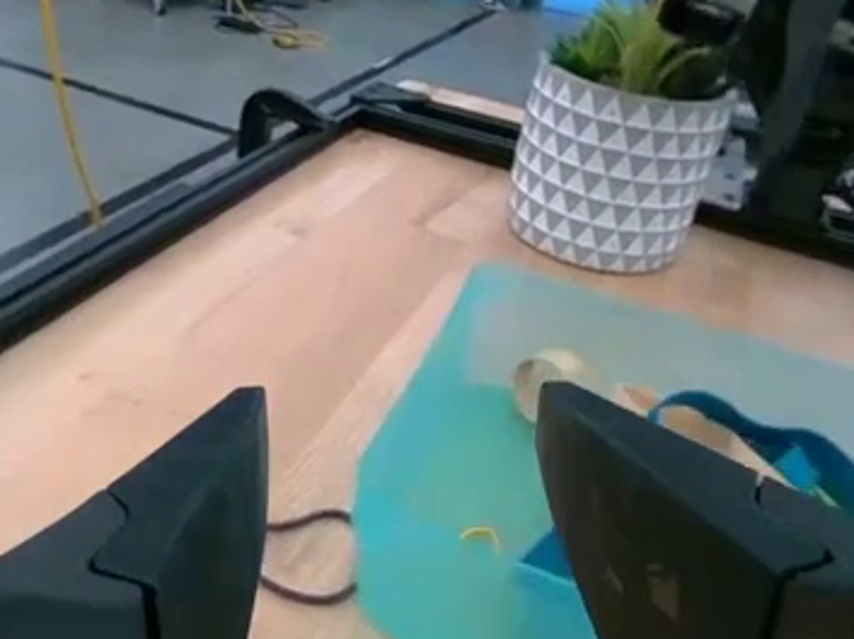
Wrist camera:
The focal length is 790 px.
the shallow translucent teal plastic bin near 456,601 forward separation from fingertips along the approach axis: 10.7cm
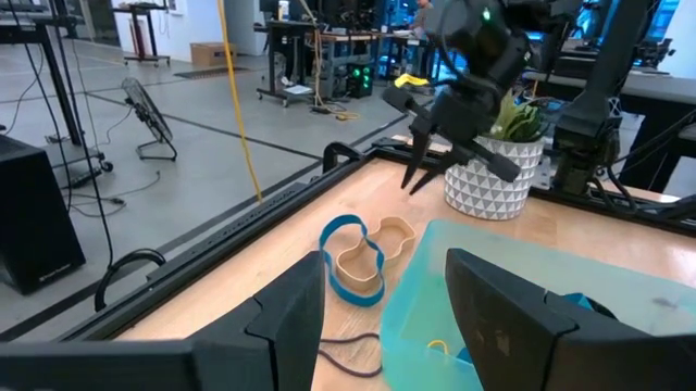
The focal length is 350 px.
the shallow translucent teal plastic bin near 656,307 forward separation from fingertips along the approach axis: 17.9cm
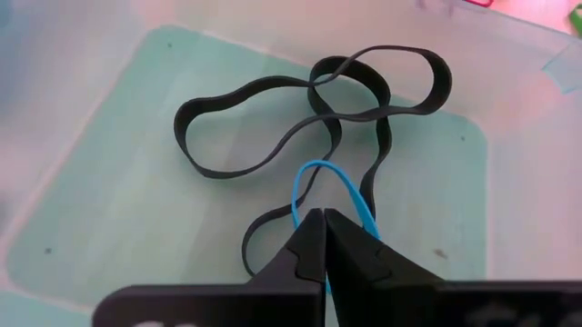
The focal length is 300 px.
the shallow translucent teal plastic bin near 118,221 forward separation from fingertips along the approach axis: 2.8cm
